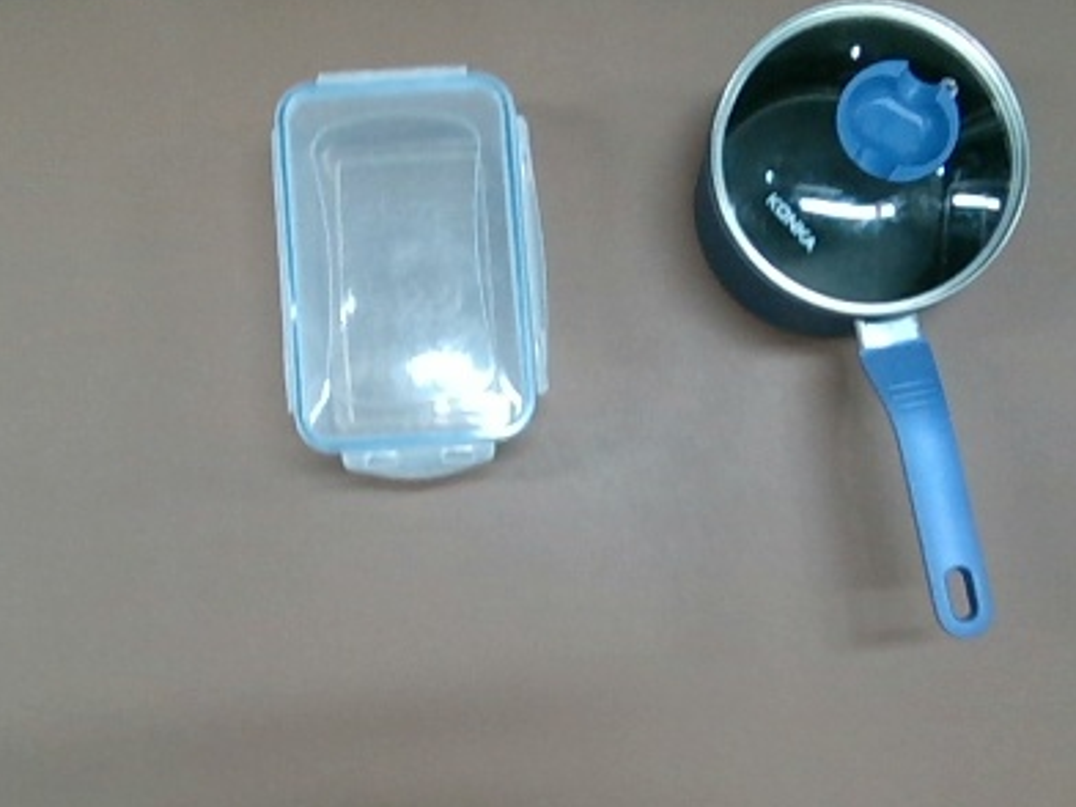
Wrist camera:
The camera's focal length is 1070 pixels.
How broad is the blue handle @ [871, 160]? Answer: 6.1 cm
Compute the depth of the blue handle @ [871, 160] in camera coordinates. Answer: 53.4 cm
